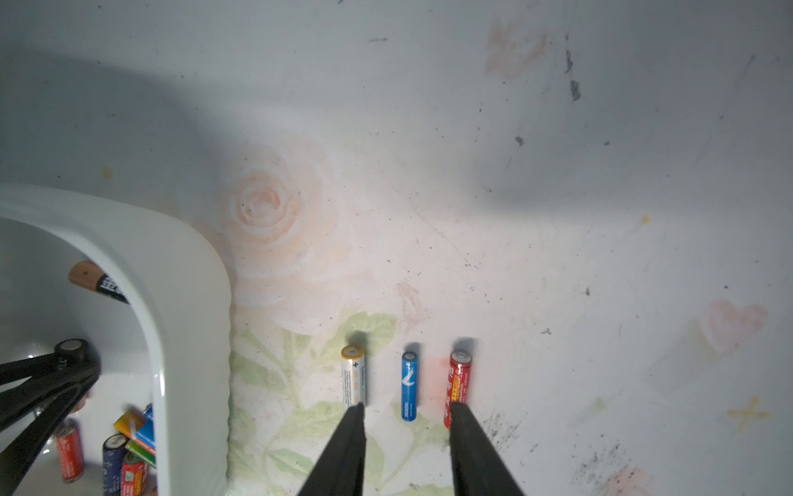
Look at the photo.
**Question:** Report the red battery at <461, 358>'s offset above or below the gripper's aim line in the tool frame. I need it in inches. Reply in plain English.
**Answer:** In the gripper frame, the vertical correction needed to align with the red battery at <461, 358> is 1.7 in down.

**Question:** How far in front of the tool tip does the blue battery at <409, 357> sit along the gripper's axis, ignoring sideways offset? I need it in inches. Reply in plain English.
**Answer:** Along the tool axis, the blue battery at <409, 357> sits beyond the tool tip by 2.6 in.

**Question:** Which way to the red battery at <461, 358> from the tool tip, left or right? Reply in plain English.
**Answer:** To grasp the red battery at <461, 358>, the jaws have to slide right.

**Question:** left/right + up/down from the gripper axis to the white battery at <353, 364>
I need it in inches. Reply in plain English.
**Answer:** To line the gripper up with the white battery at <353, 364> in its own frame, it should move 1.1 in left and 1.7 in down.

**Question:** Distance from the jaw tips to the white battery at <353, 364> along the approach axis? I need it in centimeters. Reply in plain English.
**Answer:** In the gripper's forward direction, the gap from the tips to the white battery at <353, 364> measures 6.1 cm.

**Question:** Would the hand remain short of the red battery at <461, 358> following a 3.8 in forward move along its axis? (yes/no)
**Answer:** No

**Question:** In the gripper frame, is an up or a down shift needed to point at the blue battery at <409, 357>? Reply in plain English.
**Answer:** To aim directly at the blue battery at <409, 357>, the end effector must shift, in its own frame, down.

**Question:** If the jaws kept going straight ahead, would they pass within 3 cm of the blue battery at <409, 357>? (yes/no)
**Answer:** No

